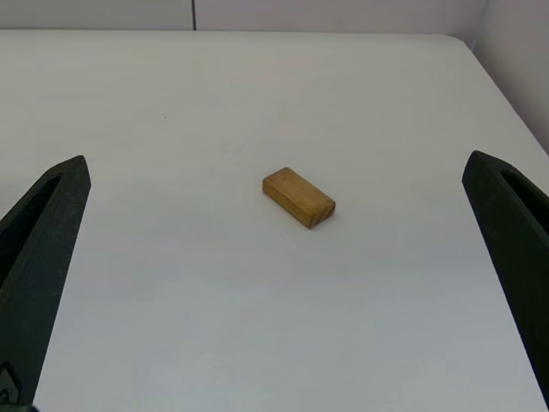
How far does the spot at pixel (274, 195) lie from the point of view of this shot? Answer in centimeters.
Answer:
40.9 centimeters
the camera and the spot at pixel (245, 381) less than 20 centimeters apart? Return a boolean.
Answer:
False
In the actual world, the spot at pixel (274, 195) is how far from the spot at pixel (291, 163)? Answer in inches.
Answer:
2.3 inches
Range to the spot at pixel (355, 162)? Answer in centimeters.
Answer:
46.4 centimeters
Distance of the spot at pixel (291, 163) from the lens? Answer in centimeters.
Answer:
45.7 centimeters
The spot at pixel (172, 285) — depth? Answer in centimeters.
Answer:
34.1 centimeters
